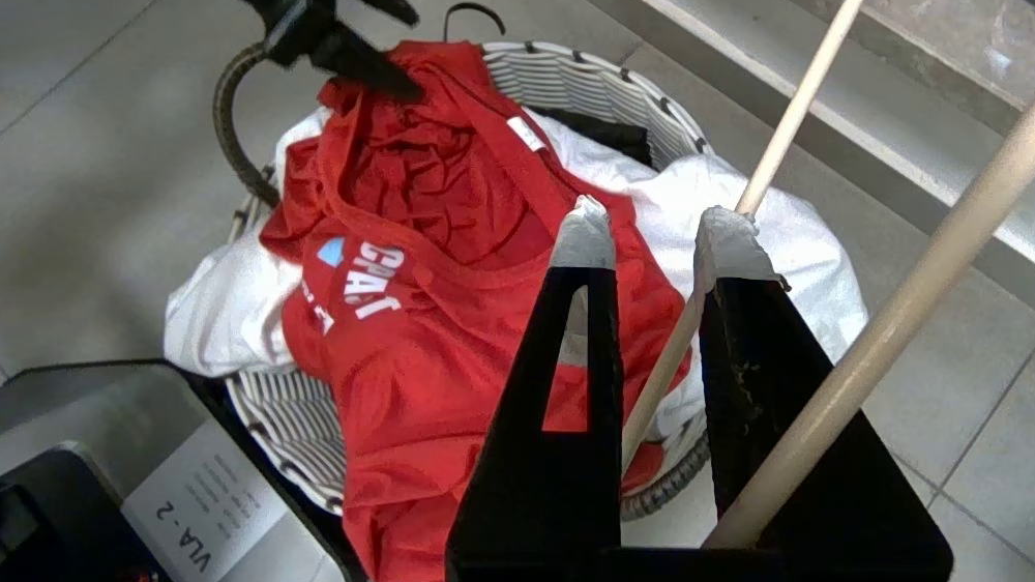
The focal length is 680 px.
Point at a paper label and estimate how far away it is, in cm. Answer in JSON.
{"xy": [206, 506], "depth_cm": 51.2}
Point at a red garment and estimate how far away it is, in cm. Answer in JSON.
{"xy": [422, 208], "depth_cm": 43.8}
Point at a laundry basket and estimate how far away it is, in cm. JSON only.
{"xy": [551, 77], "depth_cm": 52.7}
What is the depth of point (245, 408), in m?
0.460
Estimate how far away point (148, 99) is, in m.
0.896
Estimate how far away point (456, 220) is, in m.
0.435
